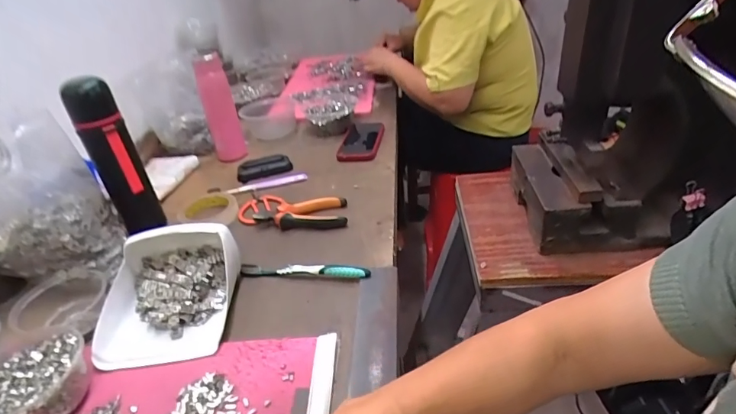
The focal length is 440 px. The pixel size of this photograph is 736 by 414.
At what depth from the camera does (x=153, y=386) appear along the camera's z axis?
1.549 feet

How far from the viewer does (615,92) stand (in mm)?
538

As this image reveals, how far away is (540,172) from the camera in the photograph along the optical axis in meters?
0.692

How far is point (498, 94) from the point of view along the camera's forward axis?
115.3 centimetres

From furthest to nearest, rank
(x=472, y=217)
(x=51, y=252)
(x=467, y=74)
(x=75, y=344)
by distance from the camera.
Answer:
1. (x=467, y=74)
2. (x=472, y=217)
3. (x=51, y=252)
4. (x=75, y=344)

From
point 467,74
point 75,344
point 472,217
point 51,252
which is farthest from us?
point 467,74

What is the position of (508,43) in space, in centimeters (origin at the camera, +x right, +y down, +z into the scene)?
(35.0, -40.5, 109.6)

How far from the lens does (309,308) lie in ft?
1.836

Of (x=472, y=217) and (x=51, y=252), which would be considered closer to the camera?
(x=51, y=252)

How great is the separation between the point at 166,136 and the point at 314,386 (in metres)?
0.752

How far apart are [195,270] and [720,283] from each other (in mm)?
540

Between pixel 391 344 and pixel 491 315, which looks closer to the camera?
pixel 391 344

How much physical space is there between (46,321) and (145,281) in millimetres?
149

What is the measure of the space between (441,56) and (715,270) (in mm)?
915

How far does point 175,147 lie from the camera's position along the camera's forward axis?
39.77 inches

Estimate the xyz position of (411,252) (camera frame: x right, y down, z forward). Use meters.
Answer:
(0.162, 0.171, 1.655)

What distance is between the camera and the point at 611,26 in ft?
1.713

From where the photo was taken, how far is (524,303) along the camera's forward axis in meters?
0.644

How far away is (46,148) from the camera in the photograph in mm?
601

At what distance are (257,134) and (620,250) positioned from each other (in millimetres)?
815

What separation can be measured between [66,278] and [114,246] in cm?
7.2

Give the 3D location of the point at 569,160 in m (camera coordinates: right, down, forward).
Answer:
(0.325, -0.075, 0.708)
